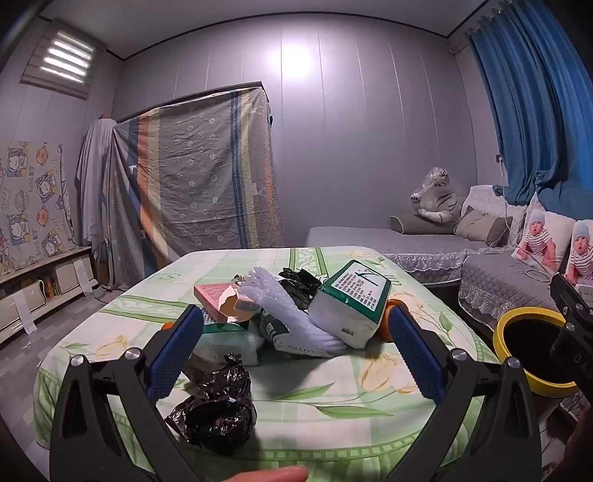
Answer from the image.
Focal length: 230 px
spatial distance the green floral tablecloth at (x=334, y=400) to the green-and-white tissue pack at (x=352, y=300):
0.12 m.
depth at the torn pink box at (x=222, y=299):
0.27 m.
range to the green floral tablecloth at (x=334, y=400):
0.18 m.
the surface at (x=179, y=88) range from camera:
1.85 m.
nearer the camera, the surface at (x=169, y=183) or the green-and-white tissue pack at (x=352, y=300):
The green-and-white tissue pack at (x=352, y=300).
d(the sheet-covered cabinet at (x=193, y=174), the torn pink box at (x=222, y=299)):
1.53 m.
